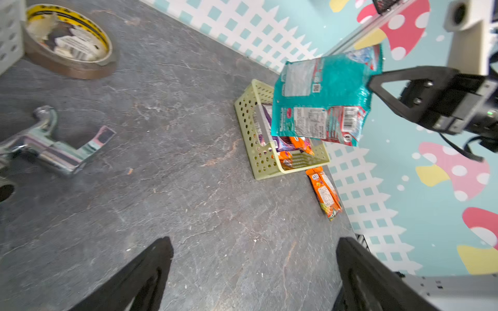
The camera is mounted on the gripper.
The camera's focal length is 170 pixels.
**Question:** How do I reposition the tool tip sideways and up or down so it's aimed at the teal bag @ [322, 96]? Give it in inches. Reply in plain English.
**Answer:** Needs 4.4 inches to the right and 1.4 inches up to point at the teal bag.

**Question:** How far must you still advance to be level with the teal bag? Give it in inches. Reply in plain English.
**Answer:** 8.7 inches or so.

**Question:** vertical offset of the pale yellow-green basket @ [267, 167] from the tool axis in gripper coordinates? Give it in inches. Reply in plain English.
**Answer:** The up/down move of the end effector in its own frame that lines it up with the pale yellow-green basket @ [267, 167] is 4.3 inches down.

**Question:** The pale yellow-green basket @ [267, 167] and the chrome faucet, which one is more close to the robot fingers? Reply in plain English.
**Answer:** The chrome faucet sits closer.

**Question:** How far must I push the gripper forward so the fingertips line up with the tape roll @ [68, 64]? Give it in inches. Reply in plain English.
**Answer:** Roughly 6.7 inches.

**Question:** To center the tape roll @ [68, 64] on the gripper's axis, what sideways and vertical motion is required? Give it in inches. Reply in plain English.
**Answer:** The alignment correction needed for the tape roll @ [68, 64] in the end effector's frame is 8.8 inches to the left and 3.2 inches up.

